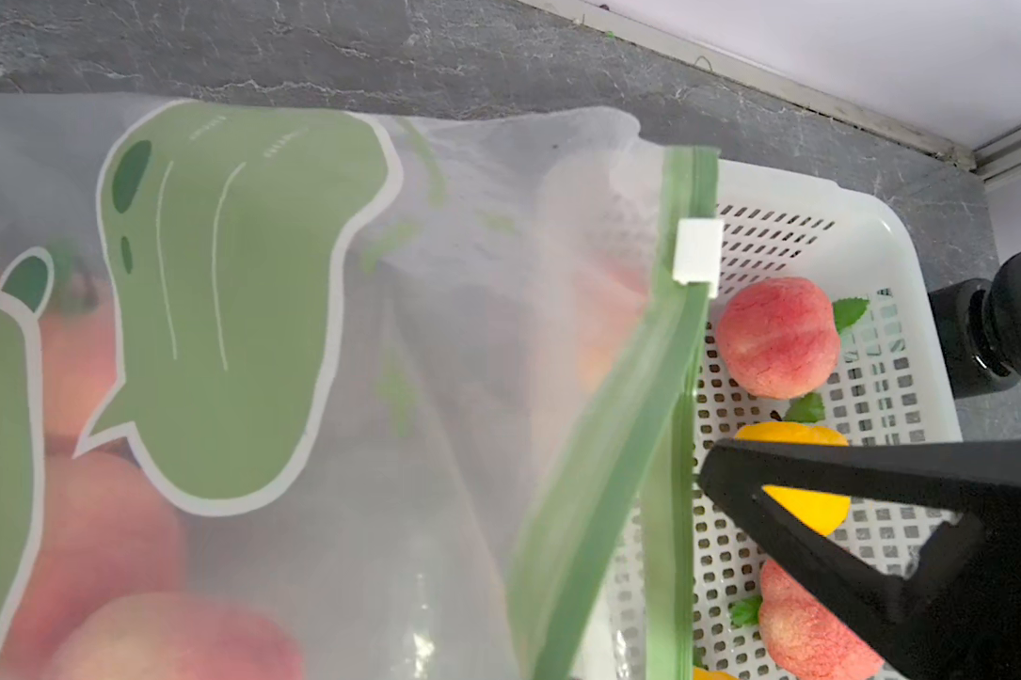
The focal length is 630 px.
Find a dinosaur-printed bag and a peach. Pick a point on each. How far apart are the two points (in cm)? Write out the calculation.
Dinosaur-printed bag: pixel (82, 395), depth ≈ 21.6 cm
Peach: pixel (773, 332), depth ≈ 37.8 cm
Gap in the image plane ≈ 30.0 cm
Depth gap = 37.8 − 21.6 = 16.2 cm
Distance = √(gap in the image plane² + depth gap²) = √(30.0² + 16.2²) = 34.1 cm
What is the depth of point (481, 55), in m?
0.41
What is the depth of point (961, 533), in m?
0.13
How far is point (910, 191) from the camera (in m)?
0.60
